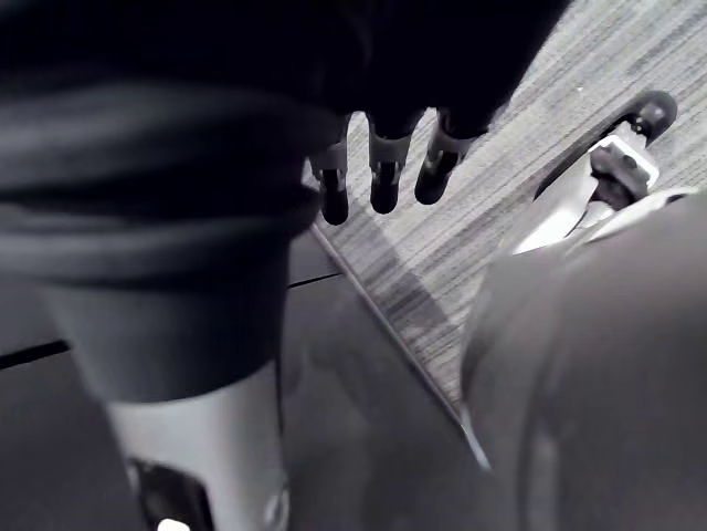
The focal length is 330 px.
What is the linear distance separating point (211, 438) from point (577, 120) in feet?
2.048

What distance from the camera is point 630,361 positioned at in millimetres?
90

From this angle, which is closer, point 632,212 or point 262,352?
point 262,352

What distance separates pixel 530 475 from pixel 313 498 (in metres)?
0.127

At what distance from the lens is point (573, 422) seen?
97mm

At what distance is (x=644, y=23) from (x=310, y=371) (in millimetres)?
631

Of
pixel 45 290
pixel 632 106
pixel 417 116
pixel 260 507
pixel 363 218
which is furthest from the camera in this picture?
pixel 363 218

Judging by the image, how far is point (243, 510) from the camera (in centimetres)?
6.9

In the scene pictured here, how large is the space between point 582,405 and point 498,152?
53.9 cm

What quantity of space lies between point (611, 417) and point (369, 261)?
0.586m

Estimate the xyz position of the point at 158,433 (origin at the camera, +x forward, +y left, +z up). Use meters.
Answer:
(0.061, 0.034, -0.028)

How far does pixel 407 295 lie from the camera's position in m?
0.647

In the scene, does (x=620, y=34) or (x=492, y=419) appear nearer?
(x=492, y=419)

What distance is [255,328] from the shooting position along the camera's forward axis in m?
0.062

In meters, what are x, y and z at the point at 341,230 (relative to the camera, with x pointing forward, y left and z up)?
(0.683, 0.004, 0.098)

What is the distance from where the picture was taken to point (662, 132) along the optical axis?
1.462 ft

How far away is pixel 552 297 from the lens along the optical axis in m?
0.134

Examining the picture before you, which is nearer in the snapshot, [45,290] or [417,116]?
[45,290]

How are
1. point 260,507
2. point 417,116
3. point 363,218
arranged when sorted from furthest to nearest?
point 363,218 > point 417,116 > point 260,507

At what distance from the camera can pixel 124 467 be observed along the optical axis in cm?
13.4

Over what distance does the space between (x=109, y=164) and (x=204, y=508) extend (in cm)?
6.8

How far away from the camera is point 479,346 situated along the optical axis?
145mm

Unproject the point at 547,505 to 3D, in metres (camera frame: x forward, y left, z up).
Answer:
(0.102, -0.063, -0.070)
